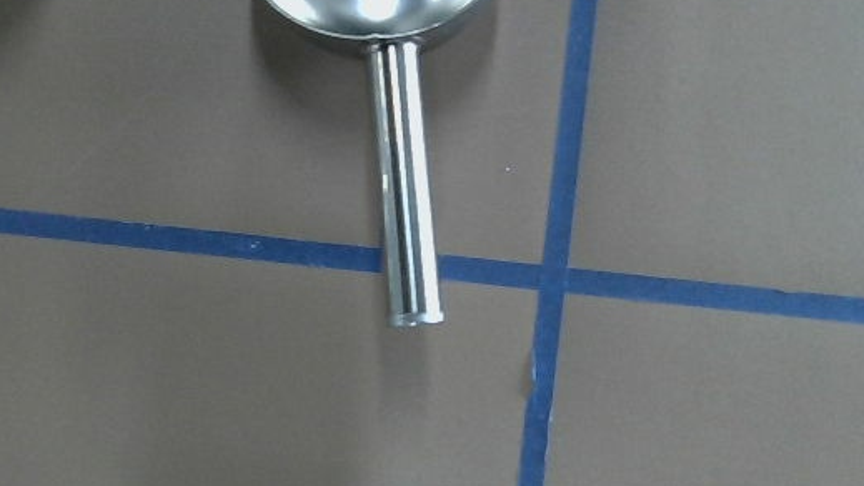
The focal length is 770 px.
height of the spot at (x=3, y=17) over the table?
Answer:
0 mm
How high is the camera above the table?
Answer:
303 mm
